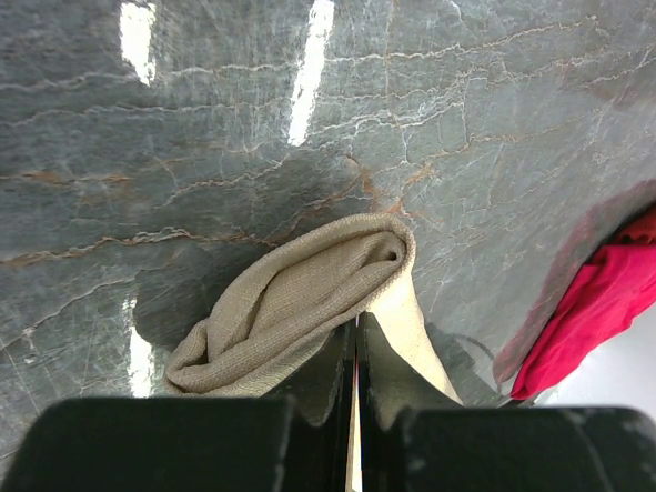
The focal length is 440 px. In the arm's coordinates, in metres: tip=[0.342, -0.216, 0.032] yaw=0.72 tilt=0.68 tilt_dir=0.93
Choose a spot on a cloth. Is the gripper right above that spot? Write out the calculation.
Cloth: at (629, 271)
Going straight down, the gripper lands at: (317, 283)
Offset right in the picture: about 0.313 m
Offset up in the picture: about -0.159 m (as if seen from straight overhead; perspective puts the point's pixel above the landing spot)
Picture right, in the arm's axes = (cos(yaw), sin(yaw)) = (cos(0.72), sin(0.72)) = (0.752, 0.659)
Picture up, in the arm's axes = (-sin(yaw), cos(yaw)) = (-0.659, 0.752)
Move = offset right * picture right + offset up * picture up = 0.313 * (0.752, 0.659) + (-0.159) * (-0.659, 0.752) = (0.340, 0.087) m
Target = tip + move = (0.342, -0.216) + (0.340, 0.087) = (0.682, -0.129) m
Distance to move = sqrt(0.340^2 + 0.087^2) = 0.351 m
Lined up (within 0.02 m)? 0.351 >= 0.02, so no
